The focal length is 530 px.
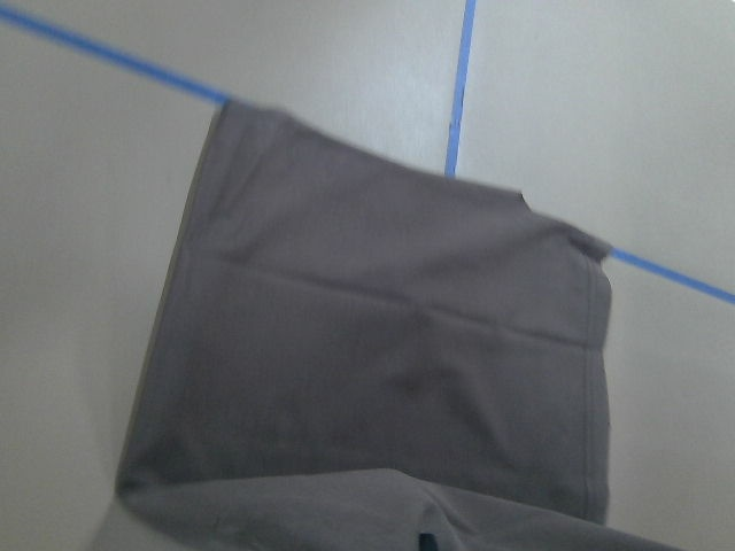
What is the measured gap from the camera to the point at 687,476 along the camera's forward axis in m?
0.473

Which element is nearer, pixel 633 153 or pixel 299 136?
pixel 299 136

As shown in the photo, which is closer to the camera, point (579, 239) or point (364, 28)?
point (364, 28)

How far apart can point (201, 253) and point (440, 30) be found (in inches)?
11.69

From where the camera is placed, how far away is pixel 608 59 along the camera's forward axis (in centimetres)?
54.8

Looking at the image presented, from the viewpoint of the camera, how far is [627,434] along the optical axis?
1.508ft

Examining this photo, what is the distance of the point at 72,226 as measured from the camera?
0.318 metres

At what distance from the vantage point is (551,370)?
0.437m

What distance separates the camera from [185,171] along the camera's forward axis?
35.2 centimetres

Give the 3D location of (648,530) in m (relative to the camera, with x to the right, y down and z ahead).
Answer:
(0.233, 0.210, 0.441)

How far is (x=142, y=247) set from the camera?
1.085ft

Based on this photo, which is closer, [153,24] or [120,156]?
[120,156]

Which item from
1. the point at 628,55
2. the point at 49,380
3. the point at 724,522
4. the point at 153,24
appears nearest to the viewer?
the point at 49,380

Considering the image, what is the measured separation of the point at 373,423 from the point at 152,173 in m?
0.222

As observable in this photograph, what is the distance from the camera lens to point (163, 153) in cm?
35.1

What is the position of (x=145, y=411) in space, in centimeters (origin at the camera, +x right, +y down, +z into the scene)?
(-12.7, 7.6, 30.4)

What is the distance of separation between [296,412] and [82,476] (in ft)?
0.412

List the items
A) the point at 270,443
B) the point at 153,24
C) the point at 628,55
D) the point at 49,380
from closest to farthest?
the point at 49,380 → the point at 270,443 → the point at 153,24 → the point at 628,55

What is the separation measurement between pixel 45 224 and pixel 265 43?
20.5 cm

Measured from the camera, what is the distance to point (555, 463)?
416 mm

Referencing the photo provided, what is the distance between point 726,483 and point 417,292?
354 millimetres

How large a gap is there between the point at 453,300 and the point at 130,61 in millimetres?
283

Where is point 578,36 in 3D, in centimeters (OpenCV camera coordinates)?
(21.3, -24.6, 54.0)
